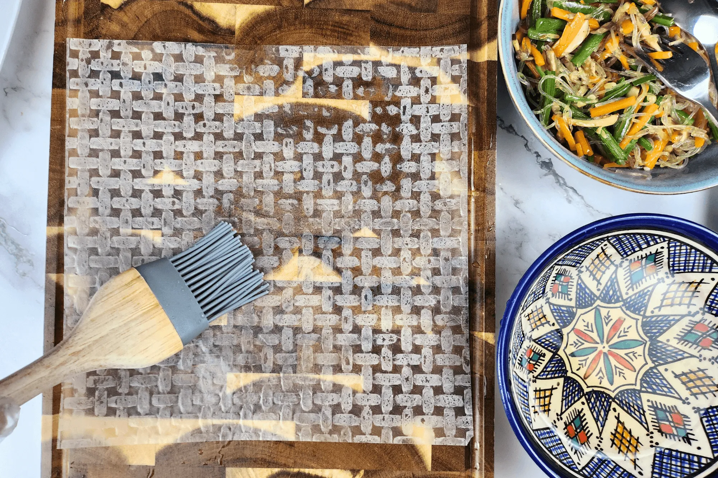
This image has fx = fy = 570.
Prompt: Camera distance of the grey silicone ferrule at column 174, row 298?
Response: about 0.30 m

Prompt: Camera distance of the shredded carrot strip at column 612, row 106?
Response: about 0.32 m

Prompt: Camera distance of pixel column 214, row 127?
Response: about 0.33 m

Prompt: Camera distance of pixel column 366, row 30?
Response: about 0.34 m

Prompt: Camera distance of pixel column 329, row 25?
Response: about 0.34 m

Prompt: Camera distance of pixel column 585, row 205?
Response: about 0.36 m

